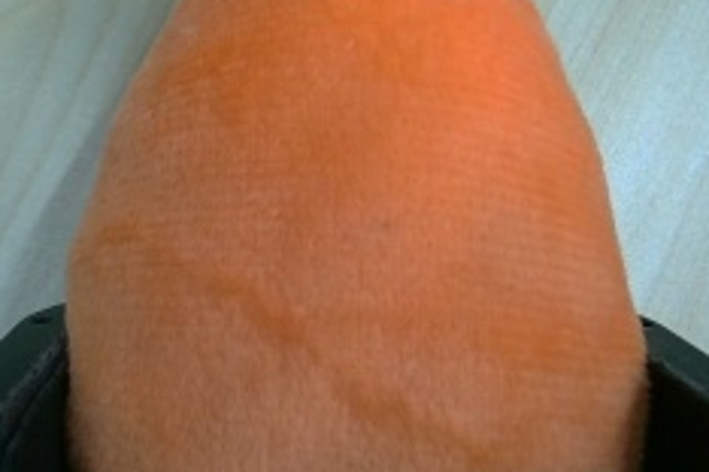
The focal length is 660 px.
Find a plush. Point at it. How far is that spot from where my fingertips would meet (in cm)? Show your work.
Where the fingertips would meet: pixel (329, 343), depth ~ 11.4 cm
Plush: pixel (359, 385), depth ~ 6.3 cm
Forward = object depth - fingertip depth = 6.3 - 11.4 = -5.1 cm
Right of the fingertips ~ -0.1 cm
Down from the fingertips ~ 0.1 cm
Total distance = sqrt(forward**2 + right**2 + down**2) = sqrt((-5.1)**2 + (-0.1)**2 + 0.1**2) = 5.1 cm
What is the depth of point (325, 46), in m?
0.070
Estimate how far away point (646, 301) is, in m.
0.129
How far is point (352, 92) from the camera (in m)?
0.069
